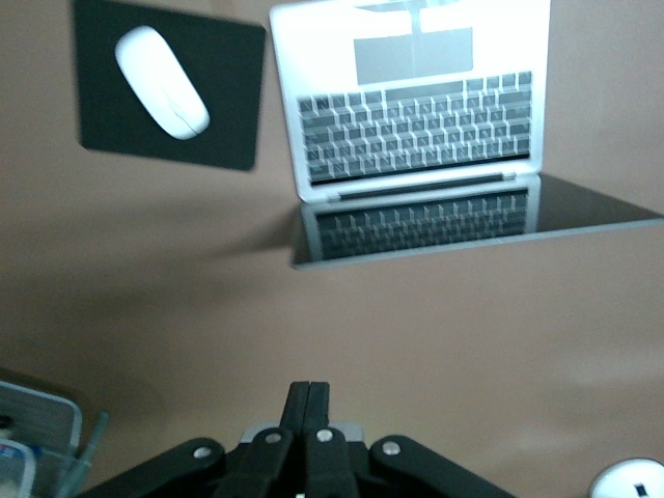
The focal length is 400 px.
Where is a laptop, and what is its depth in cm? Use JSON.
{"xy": [413, 98], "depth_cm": 46.0}
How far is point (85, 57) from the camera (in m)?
0.436
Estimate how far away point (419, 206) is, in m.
0.435
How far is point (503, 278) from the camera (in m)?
0.548
